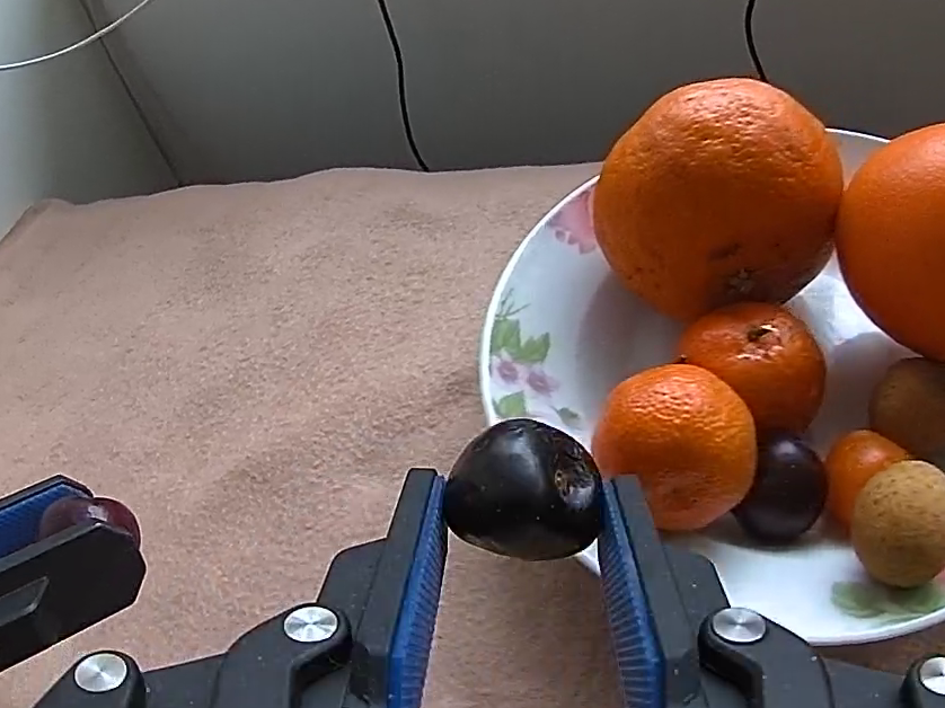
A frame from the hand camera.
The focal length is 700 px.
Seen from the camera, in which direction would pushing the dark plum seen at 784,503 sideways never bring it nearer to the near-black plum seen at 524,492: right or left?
Right.

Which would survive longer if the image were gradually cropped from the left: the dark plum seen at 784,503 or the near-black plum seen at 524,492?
The dark plum.

